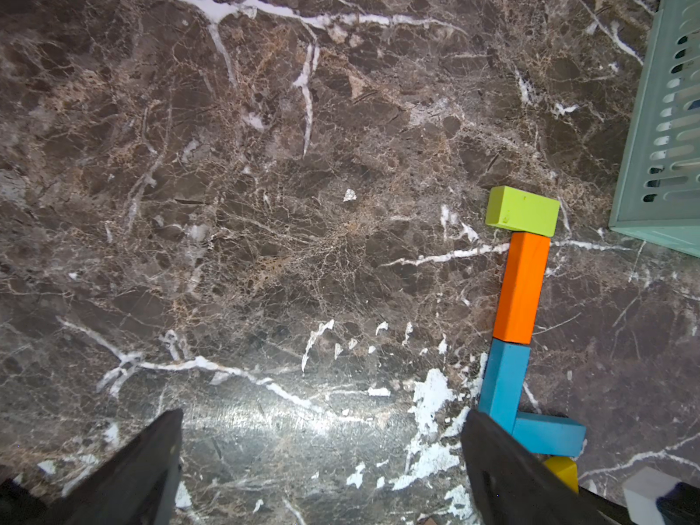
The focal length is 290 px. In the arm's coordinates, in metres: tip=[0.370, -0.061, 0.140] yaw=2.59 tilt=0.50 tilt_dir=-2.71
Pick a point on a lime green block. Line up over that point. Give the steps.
Lime green block: pixel (520, 210)
Where the gripper would land: (273, 326)
Gap right in the image ≈ 0.204 m
Gap up in the image ≈ 0.083 m
Image right, in the arm's axes = (cos(yaw), sin(yaw)) = (cos(2.59), sin(2.59)) = (-0.852, 0.524)
Image up, in the arm's axes = (-sin(yaw), cos(yaw)) = (-0.524, -0.852)
Move = gap right × image right + gap up × image up = 0.204 × (-0.852, 0.524) + 0.083 × (-0.524, -0.852) = (-0.217, 0.036) m
New position = tip + move = (0.370, -0.061) + (-0.217, 0.036) = (0.153, -0.025) m
Distance to move = √((-0.217)² + 0.036²) = 0.220 m
Lined up already (within 0.02 m)? 0.220 ≥ 0.02, so no
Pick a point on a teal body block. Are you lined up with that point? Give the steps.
Teal body block: pixel (505, 369)
Where the gripper would land: (273, 326)
Gap right in the image ≈ 0.198 m
Gap up in the image ≈ -0.045 m
Image right, in the arm's axes = (cos(yaw), sin(yaw)) = (cos(2.59), sin(2.59)) = (-0.852, 0.524)
Image up, in the arm's axes = (-sin(yaw), cos(yaw)) = (-0.524, -0.852)
Move = gap right × image right + gap up × image up = 0.198 × (-0.852, 0.524) + (-0.045) × (-0.524, -0.852) = (-0.145, 0.142) m
New position = tip + move = (0.370, -0.061) + (-0.145, 0.142) = (0.225, 0.081) m
Distance to move = √((-0.145)² + 0.142²) = 0.203 m
Lined up (within 0.02 m)? 0.203 ≥ 0.02, so no
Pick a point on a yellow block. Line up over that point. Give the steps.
Yellow block: pixel (567, 467)
Where the gripper would land: (273, 326)
Gap right in the image ≈ 0.279 m
Gap up in the image ≈ -0.146 m
Image right, in the arm's axes = (cos(yaw), sin(yaw)) = (cos(2.59), sin(2.59)) = (-0.852, 0.524)
Image up, in the arm's axes = (-sin(yaw), cos(yaw)) = (-0.524, -0.852)
Move = gap right × image right + gap up × image up = 0.279 × (-0.852, 0.524) + (-0.146) × (-0.524, -0.852) = (-0.161, 0.271) m
New position = tip + move = (0.370, -0.061) + (-0.161, 0.271) = (0.209, 0.210) m
Distance to move = √((-0.161)² + 0.271²) = 0.315 m
Lined up already (within 0.02 m)? 0.315 ≥ 0.02, so no
